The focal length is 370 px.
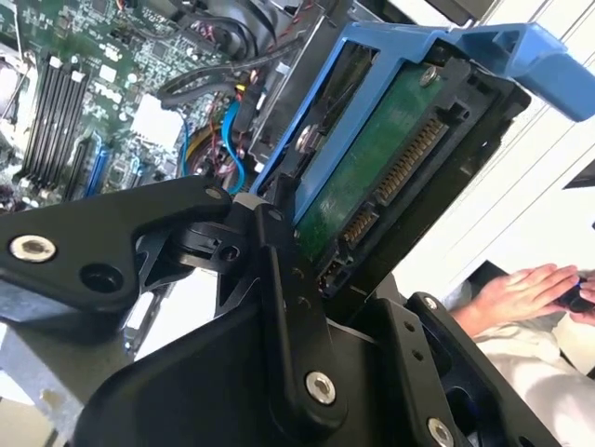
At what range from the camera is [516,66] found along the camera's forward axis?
0.250 ft

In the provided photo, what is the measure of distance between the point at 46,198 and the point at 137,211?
41.7 centimetres

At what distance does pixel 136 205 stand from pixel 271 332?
0.045 metres

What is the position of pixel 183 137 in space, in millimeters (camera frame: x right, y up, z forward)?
(-117, 88, 382)

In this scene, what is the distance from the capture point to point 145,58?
13.70 inches

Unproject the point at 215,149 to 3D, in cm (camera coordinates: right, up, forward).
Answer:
(-7.8, 7.0, 35.5)

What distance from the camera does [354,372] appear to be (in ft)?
0.274

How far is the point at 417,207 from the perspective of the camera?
97mm

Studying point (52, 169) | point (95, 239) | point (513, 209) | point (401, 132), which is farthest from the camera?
point (513, 209)

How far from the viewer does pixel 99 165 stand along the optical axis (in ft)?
1.299

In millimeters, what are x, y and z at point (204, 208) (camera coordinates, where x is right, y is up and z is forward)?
(-26, 4, 104)

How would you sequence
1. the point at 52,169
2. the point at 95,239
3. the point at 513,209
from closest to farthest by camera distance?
the point at 95,239, the point at 52,169, the point at 513,209

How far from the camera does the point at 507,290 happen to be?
676mm

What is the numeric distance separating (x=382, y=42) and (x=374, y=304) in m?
0.087

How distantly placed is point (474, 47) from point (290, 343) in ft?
0.269

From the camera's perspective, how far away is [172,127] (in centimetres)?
37.7

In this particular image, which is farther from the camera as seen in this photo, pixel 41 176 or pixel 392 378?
pixel 41 176

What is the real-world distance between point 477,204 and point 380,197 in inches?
15.77

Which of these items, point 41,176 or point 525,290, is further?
point 525,290

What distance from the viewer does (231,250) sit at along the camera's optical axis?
0.359 feet

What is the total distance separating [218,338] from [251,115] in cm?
23.9

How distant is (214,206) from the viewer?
4.11 inches
